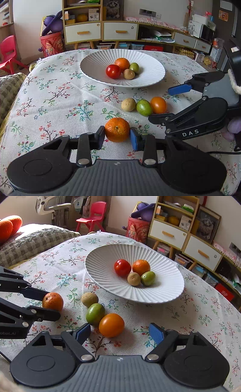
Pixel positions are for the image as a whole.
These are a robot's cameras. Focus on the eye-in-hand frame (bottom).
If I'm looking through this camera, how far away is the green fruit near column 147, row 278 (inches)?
~8.4 inches
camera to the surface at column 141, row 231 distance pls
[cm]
~105.2 centimeters
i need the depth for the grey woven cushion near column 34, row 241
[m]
~0.276 meters
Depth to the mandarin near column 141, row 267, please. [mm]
~227 millimeters
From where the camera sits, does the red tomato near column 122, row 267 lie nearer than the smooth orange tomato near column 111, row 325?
no
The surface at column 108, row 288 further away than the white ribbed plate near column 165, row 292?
no
